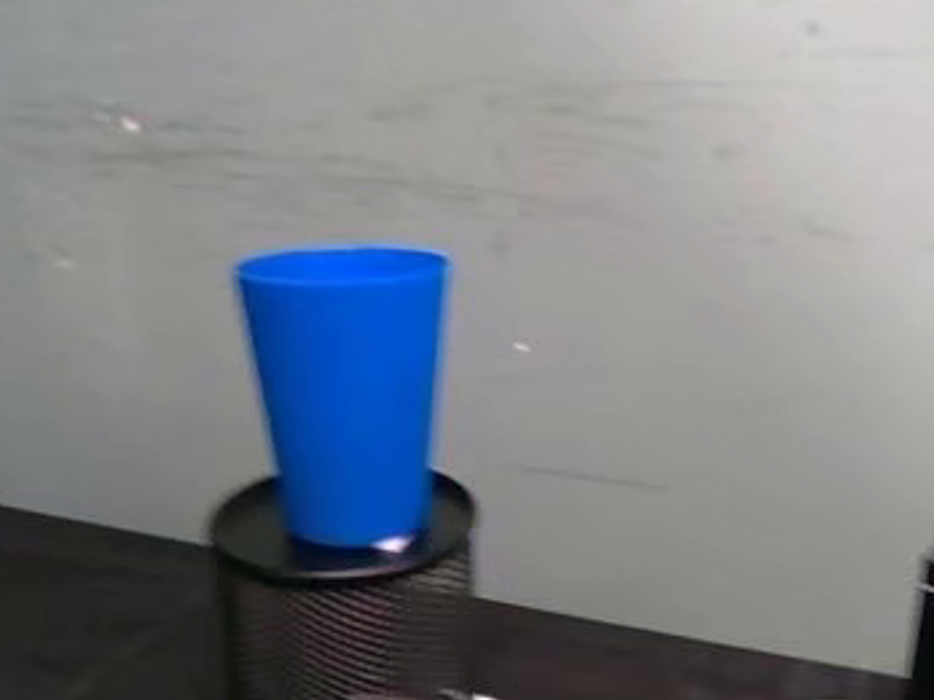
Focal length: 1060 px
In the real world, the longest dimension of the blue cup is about 96mm.
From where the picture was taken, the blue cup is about 287mm away.
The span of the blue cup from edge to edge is 49mm.
